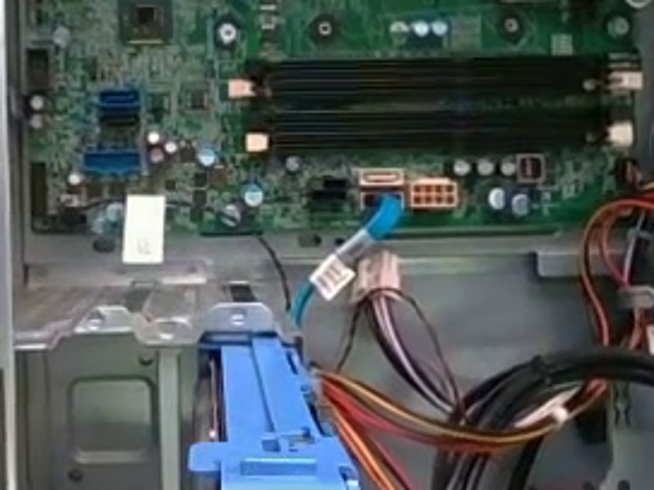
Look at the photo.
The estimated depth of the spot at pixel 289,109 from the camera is 37.6 cm.
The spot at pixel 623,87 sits 38.2 cm from the camera.
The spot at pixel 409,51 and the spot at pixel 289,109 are 5.5 cm apart.
